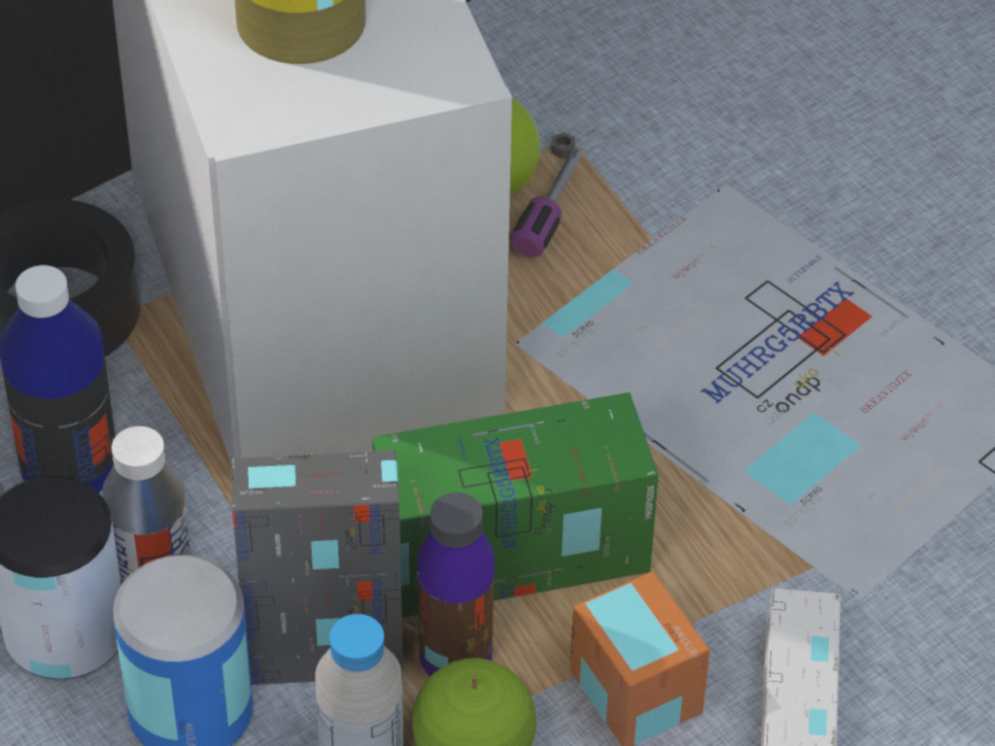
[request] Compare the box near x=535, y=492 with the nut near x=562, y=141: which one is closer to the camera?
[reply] the box
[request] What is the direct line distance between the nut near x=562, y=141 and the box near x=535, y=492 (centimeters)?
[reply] 40cm
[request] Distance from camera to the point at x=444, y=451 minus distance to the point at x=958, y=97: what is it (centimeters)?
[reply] -35cm
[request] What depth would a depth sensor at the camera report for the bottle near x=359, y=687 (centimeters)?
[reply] 163cm
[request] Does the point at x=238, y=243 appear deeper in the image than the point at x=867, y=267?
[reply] no
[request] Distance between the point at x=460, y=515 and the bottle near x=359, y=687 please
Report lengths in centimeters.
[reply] 11cm
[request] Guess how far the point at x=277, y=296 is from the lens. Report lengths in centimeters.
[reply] 173cm
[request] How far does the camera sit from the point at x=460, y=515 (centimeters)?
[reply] 166cm
